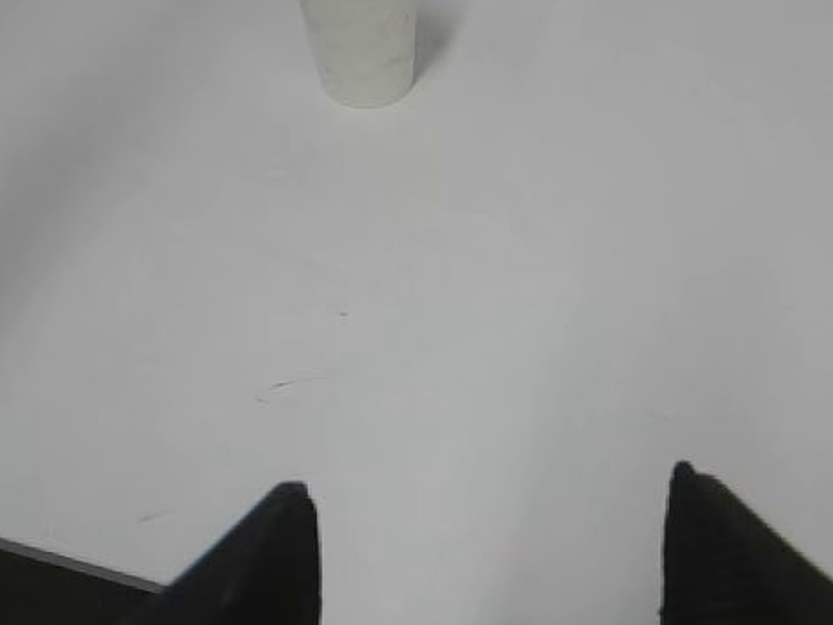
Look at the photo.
After going 52 cm forward, am I still short of the cup seen at (356, 22)? True or false?
Answer:
false
Figure out whether the cup seen at (356, 22) lies left or right of the hand.
Answer:
left
How much do I need to move up or down, in my own frame, to center the gripper on the cup seen at (356, 22)? I need it in centimetres. Number only. Positive means up.
Answer:
+4.0
